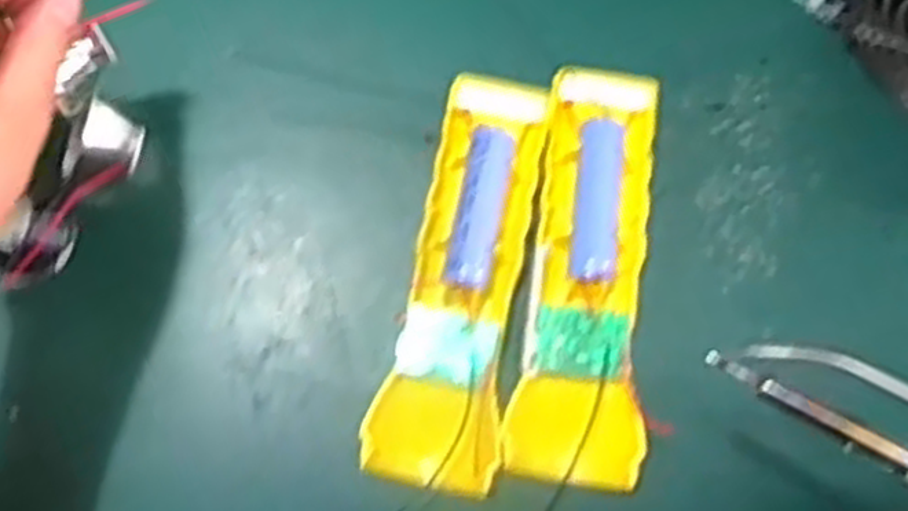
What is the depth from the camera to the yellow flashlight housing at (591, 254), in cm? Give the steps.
Edge pixels: (630, 74), (570, 484)
Physical size parallel to the image plane ≈ 17.0 cm
Size in pixels = sqrt((630 - 570)^2 + (484 - 74)^2) = 414 px
Focal length ≈ 1040 px
Depth = focal length * physical size / size in pixels = 1040 * 17.0 / 414 = 42.7 cm
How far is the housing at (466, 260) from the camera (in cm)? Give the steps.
Edge pixels: (482, 75), (424, 488)
Physical size parallel to the image plane ≈ 17.1 cm
Size in pixels = sqrt((482 - 424)^2 + (488 - 75)^2) = 417 px
Depth = focal length * physical size / size in pixels = 1040 * 17.1 / 417 = 42.6 cm
